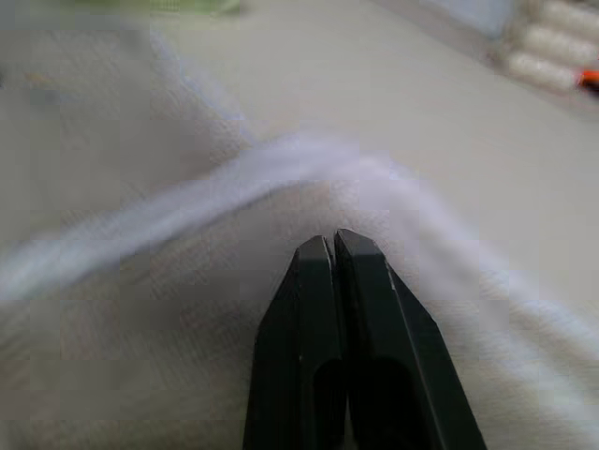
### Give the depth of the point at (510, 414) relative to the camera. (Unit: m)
Depth: 0.079 meters.

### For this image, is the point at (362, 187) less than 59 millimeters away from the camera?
No.

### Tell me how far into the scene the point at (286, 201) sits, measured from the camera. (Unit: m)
Approximately 0.106 meters.

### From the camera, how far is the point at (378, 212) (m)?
It's about 0.112 meters away.

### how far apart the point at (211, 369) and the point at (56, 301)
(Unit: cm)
Roughly 3.7 centimeters in a straight line.

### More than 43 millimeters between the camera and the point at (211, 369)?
Yes.

